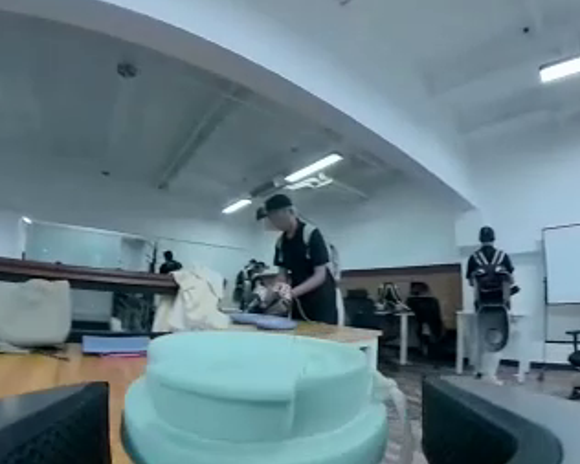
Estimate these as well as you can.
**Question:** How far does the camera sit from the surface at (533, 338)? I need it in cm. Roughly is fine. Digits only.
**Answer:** 260

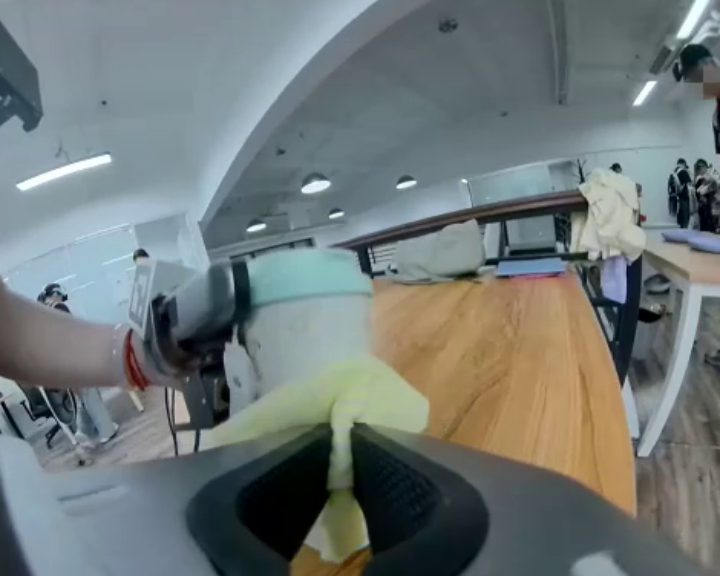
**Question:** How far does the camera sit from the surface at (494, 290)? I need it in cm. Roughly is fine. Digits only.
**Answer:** 58

